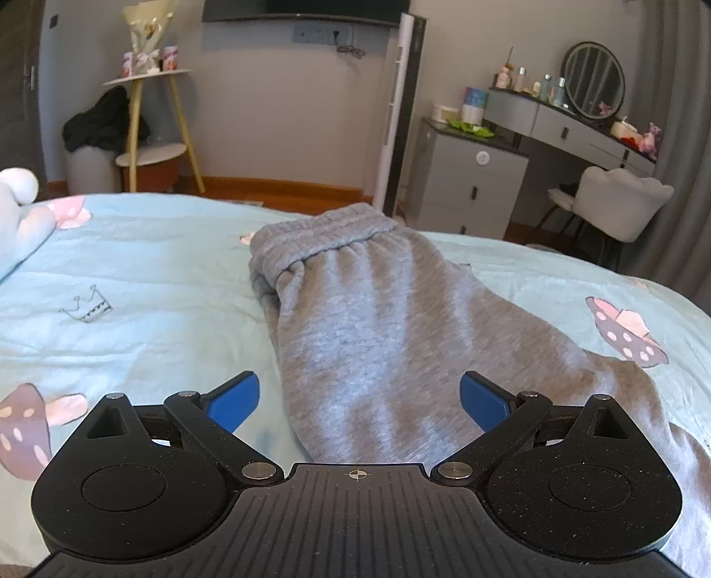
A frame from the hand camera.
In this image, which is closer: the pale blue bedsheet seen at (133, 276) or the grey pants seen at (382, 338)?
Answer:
grey pants
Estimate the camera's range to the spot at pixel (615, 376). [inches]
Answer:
8.7
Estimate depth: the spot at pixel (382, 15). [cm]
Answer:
105.4
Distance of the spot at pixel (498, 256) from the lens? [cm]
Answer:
40.3
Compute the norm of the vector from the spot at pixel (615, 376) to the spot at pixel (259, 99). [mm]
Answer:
1679
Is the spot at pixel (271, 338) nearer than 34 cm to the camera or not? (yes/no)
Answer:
Yes.
